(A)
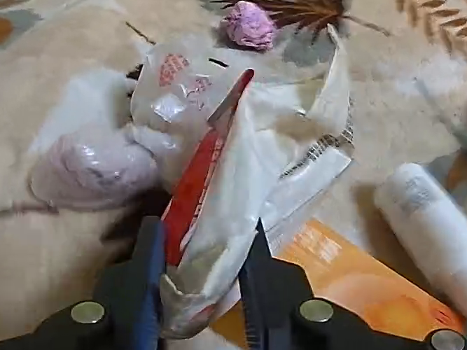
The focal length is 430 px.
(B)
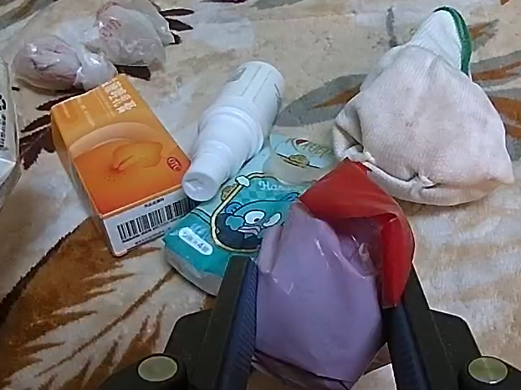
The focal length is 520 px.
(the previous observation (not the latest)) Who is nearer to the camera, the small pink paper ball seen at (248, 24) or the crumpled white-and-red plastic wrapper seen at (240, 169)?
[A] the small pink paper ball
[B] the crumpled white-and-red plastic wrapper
B
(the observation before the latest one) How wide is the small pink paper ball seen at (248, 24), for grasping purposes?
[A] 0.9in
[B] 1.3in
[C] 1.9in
B
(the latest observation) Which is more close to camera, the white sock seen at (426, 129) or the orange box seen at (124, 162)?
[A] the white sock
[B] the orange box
A
